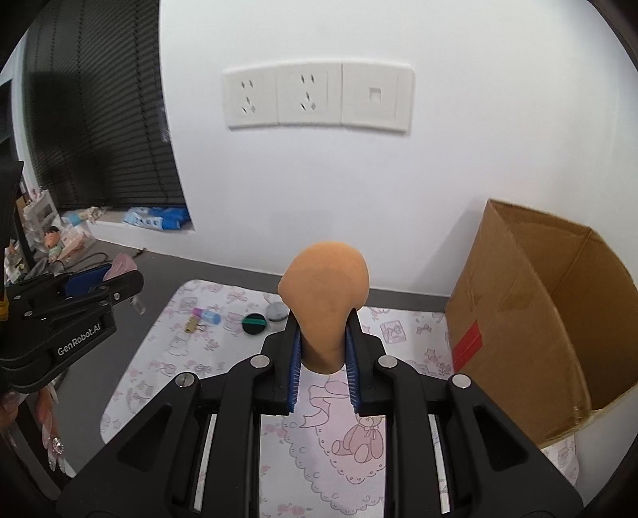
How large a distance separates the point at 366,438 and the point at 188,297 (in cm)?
40.7

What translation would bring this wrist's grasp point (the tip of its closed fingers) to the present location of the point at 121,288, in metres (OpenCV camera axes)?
(-0.145, -0.010, 0.004)

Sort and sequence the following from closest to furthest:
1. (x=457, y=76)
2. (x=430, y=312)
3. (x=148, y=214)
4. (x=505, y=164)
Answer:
1. (x=457, y=76)
2. (x=505, y=164)
3. (x=430, y=312)
4. (x=148, y=214)

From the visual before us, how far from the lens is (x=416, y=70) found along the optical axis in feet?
0.726

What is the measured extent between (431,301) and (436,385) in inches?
15.90

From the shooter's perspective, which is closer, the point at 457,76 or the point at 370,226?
the point at 457,76

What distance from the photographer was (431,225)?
35.2 cm

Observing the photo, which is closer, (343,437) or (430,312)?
(343,437)

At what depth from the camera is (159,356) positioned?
33.0 centimetres

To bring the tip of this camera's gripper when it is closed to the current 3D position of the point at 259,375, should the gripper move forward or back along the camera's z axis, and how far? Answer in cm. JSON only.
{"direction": "back", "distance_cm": 6.0}

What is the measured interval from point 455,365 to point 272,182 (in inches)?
15.81

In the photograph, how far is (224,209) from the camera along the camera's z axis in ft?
1.369

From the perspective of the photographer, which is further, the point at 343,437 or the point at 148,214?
the point at 148,214

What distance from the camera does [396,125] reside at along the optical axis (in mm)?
271

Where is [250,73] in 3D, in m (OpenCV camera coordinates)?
(-0.094, -0.242, 0.258)

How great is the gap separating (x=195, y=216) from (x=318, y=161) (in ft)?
0.912

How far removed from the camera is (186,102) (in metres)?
0.296

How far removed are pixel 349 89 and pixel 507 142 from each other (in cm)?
22.7

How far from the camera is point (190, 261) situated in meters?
0.525

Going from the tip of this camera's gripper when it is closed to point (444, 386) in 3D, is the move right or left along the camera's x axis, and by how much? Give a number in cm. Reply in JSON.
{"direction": "right", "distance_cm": 3.9}

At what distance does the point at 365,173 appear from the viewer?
0.327m

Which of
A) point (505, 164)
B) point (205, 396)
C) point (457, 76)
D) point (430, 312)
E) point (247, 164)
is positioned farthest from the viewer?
point (430, 312)

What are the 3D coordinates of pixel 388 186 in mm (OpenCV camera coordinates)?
(97, -93, 331)

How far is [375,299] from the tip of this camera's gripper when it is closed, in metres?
0.328

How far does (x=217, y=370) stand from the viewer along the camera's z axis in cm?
32.3

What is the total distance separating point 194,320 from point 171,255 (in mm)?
239

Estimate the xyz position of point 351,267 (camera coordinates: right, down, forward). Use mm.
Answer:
(15, 7, 116)
